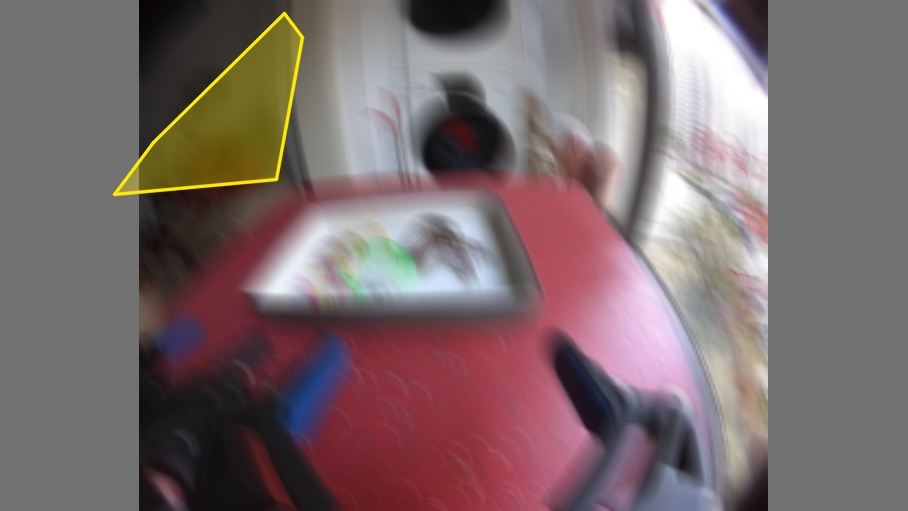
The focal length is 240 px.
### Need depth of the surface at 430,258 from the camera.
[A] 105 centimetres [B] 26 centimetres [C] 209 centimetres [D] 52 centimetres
B

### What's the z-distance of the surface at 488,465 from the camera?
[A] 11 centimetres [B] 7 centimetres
A

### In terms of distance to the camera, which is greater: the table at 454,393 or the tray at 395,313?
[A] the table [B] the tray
B

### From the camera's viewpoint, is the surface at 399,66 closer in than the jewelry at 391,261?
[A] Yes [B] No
B

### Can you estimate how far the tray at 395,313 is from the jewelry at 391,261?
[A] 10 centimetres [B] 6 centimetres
A

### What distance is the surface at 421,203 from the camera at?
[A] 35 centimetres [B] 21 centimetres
A

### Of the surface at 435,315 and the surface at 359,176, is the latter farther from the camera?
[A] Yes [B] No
A

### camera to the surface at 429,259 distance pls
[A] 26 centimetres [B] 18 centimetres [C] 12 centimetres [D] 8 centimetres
A

